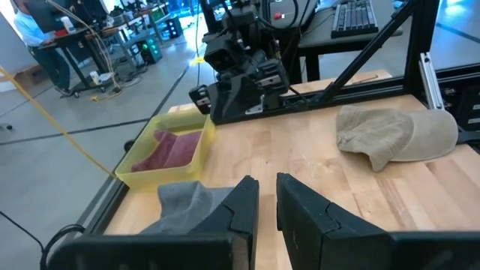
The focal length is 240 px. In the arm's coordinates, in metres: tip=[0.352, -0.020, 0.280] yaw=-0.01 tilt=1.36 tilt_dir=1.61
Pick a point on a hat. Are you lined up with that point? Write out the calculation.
Hat: pixel (391, 134)
Where the gripper would land if it went straight down: below the picture
Offset right in the picture ≈ 0.230 m
Offset up in the picture ≈ 0.311 m
Picture right, in the arm's axes = (cos(yaw), sin(yaw)) = (cos(-0.01), sin(-0.01)) = (1.000, -0.010)
Picture up, in the arm's axes = (-sin(yaw), cos(yaw)) = (0.010, 1.000)
Move = offset right × picture right + offset up × picture up = 0.230 × (1.000, -0.010) + 0.311 × (0.010, 1.000) = (0.233, 0.309) m
Target = tip + move = (0.352, -0.020) + (0.233, 0.309) = (0.585, 0.289) m
Length of the move = √(0.233² + 0.309²) = 0.387 m
Lined up (within 0.02 m)? 0.387 ≥ 0.02, so no
